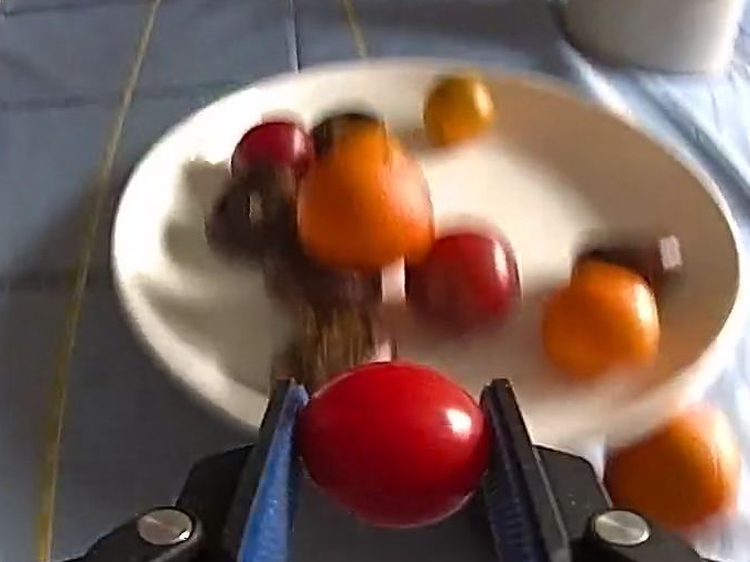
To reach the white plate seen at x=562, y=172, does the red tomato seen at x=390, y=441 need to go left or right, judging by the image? right
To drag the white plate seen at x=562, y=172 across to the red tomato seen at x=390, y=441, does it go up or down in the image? down
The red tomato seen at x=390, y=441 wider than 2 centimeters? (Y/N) Y
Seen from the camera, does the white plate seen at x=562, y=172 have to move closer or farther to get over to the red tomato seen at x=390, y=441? closer
